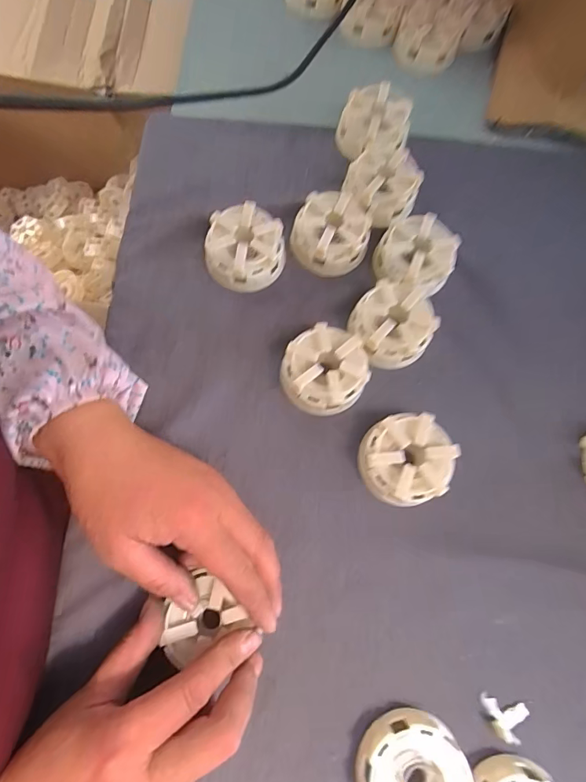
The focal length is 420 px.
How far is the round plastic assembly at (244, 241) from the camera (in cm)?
35.5
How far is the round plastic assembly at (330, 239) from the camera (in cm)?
36.2
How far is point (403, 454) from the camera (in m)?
0.297
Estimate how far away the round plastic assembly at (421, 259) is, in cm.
36.0
